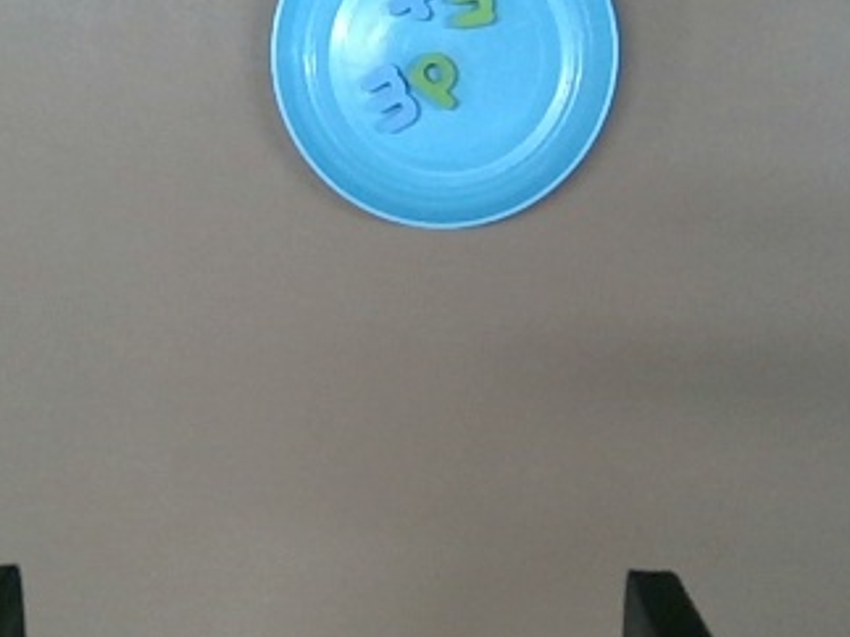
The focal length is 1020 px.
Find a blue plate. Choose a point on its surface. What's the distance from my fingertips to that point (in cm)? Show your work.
Where the fingertips would meet: at (323, 628), depth ≈ 16.4 cm
Blue plate: at (446, 32), depth ≈ 60.0 cm
Ahead = object depth - fingertip depth = 60.0 - 16.4 = 43.6 cm
Right of the fingertips ≈ 4.5 cm
Down from the fingertips ≈ -18.6 cm
Straight-line distance = √(ahead² + right² + down²) = √(43.6² + 4.5² + (-18.6)²) = 47.6 cm
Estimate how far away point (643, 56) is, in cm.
60.6
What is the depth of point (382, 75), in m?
0.606
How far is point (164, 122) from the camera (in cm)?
62.7
